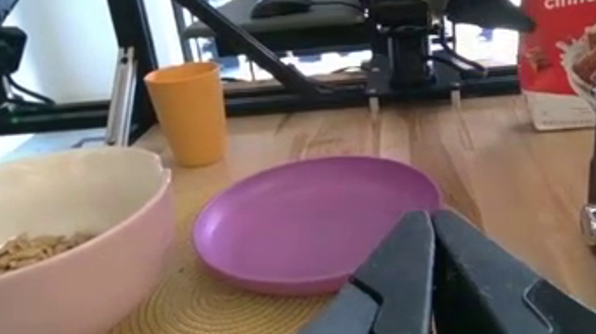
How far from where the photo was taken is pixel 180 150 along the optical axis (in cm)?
64.8

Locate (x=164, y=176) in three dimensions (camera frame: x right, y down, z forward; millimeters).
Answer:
(-87, 6, 395)

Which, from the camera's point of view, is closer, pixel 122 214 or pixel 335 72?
pixel 122 214

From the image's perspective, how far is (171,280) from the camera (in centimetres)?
44.0

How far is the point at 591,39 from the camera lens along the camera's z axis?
0.540 metres

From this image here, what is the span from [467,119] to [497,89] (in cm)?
10.5

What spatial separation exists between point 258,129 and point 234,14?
53.2cm

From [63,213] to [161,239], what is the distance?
0.438ft

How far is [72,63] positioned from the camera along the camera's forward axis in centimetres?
339.5

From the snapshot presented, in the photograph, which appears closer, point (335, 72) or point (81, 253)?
point (81, 253)

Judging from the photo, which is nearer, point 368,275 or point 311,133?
point 368,275

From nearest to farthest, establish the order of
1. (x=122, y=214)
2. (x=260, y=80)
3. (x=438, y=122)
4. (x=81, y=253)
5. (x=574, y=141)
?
1. (x=81, y=253)
2. (x=122, y=214)
3. (x=574, y=141)
4. (x=438, y=122)
5. (x=260, y=80)

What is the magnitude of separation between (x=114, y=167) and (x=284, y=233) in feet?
0.464

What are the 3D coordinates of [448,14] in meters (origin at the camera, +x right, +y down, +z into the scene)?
(0.150, -0.152, 0.542)

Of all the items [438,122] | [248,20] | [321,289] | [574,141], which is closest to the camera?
[321,289]

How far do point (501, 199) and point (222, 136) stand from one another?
324 millimetres

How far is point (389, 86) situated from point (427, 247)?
0.684m

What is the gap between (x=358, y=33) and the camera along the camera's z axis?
106.2 centimetres

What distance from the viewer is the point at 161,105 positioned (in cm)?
62.5

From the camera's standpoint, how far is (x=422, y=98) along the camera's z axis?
2.414 ft

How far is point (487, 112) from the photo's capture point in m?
0.667

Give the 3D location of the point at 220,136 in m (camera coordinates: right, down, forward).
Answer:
(-0.085, -0.035, 0.653)

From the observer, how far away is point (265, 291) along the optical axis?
1.262ft
